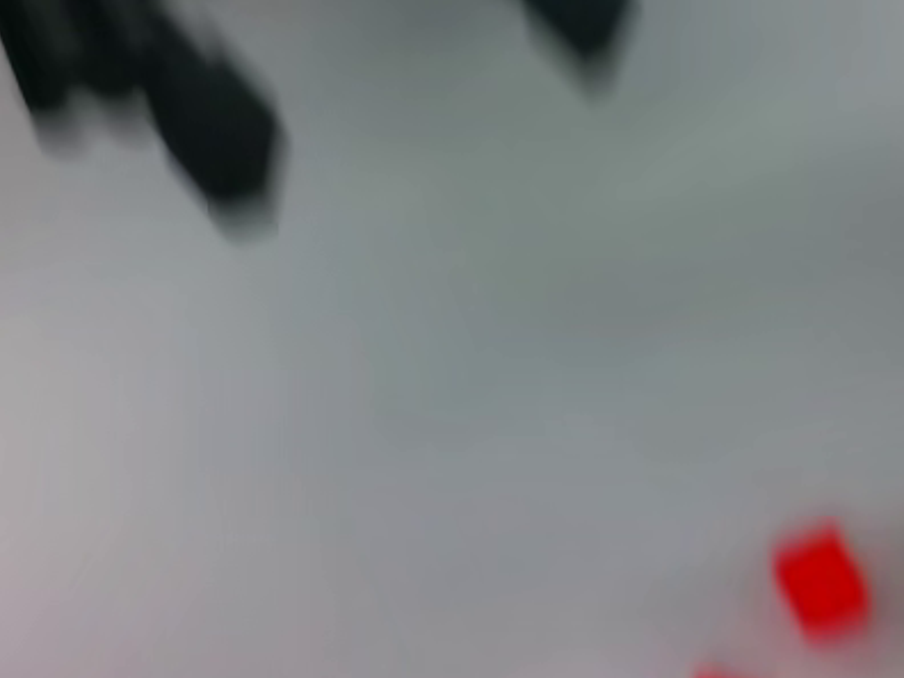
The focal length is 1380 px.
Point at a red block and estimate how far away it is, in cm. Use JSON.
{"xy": [820, 576], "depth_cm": 28.1}
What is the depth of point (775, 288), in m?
0.340
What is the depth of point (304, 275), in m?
0.370
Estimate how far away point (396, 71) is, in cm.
39.8
